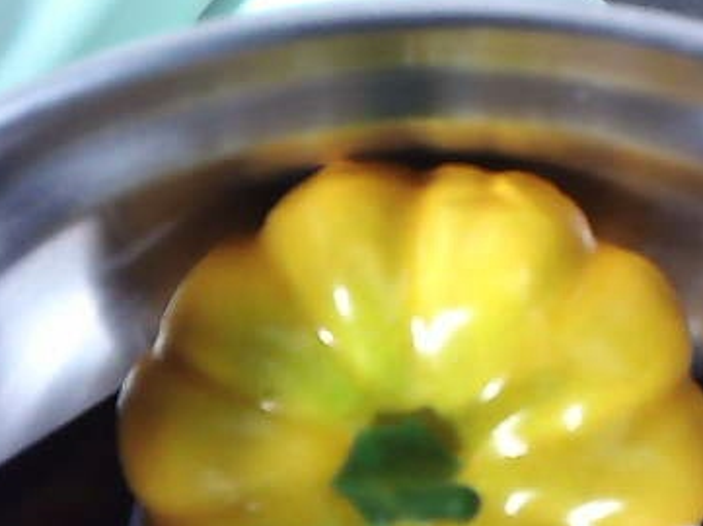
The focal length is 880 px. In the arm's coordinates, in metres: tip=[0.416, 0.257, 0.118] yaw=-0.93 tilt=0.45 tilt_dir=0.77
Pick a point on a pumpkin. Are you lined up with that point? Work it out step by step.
Pumpkin: pixel (419, 421)
Spot straight below the gripper: (417, 414)
Offset right in the image ≈ 0.001 m
Offset up in the image ≈ 0.001 m
Image right, in the arm's axes = (cos(yaw), sin(yaw)) = (cos(-0.93), sin(-0.93)) = (0.598, -0.802)
Image up, in the arm's axes = (-sin(yaw), cos(yaw)) = (0.802, 0.598)
Move = offset right × image right + offset up × image up = 0.001 × (0.598, -0.802) + 0.001 × (0.802, 0.598) = (0.001, 0.000) m
New position = tip + move = (0.416, 0.257) + (0.001, 0.000) = (0.417, 0.257) m
Distance to move = √(0.001² + 0.000²) = 0.001 m
Lined up (within 0.02 m)? 0.001 < 0.02, so yes
